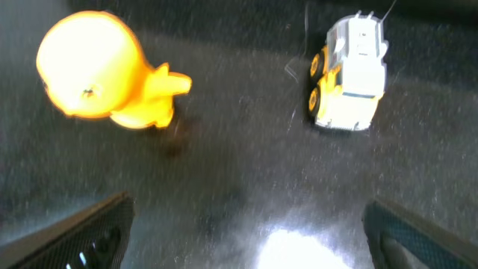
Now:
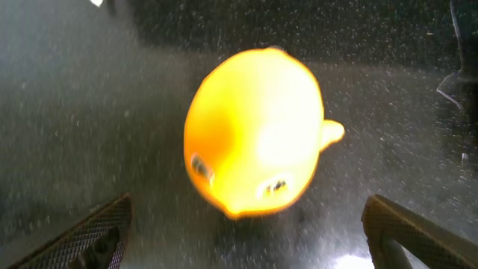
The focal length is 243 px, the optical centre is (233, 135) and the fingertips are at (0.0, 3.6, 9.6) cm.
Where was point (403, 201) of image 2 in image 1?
[247, 145]
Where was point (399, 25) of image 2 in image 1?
[268, 18]
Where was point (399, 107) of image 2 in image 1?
[256, 78]
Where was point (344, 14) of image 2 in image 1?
[229, 7]
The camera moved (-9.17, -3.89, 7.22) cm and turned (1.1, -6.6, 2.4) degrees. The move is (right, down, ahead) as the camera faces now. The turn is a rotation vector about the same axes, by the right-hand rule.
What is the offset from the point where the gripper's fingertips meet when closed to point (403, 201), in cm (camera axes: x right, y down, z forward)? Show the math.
Match in image 1: (247, 145)
Lens distortion: small
Corrected for the turn = (247, 145) rotated by (-1.1, 6.6, -2.4) degrees = (276, 149)
Parallax in x = 276 - 403 = -127 px
Pixels from centre = 276 - 233 = 43 px
Depth = (focal length * move right - pixels from centre * move ahead) / parallax = (243 * (-9.17) - 43 * 7.22) / (-127) = (-2228.31 - 310.46) / (-127) = -2538.77 / (-127) = 20.0 cm
Right of the camera ≈ 14.2 cm
Down from the camera ≈ 5.5 cm
Offset = (right, down, depth) - fingertips = (14.2, 5.5, 20.0) - (0.0, 3.6, 9.6) = (14.2, 1.9, 10.4) cm
Between the fingers? no
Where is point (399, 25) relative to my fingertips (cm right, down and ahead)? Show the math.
Match in image 1: (268, 18)
Lens distortion: small
Corrected for the turn = (268, 18) rotated by (-1.1, 6.6, -2.4) degrees = (292, 19)
Parallax in x = 292 - 399 = -107 px
Pixels from centre = 292 - 233 = 59 px
Depth = (focal length * move right - pixels from centre * move ahead) / parallax = (243 * (-9.17) - 59 * 7.22) / (-107) = (-2228.31 - 425.98) / (-107) = -2654.29 / (-107) = 24.8 cm
Right of the camera ≈ 17.2 cm
Down from the camera ≈ -11.4 cm
Offset = (right, down, depth) - fingertips = (17.2, -11.4, 24.8) - (0.0, 3.6, 9.6) = (17.2, -15.0, 15.2) cm
Between the fingers? no
